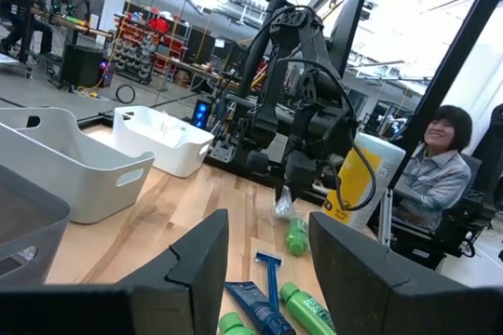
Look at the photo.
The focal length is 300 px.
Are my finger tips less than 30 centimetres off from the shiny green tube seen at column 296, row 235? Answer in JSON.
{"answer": false}
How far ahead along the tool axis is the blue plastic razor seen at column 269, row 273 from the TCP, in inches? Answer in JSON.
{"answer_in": 10.0}
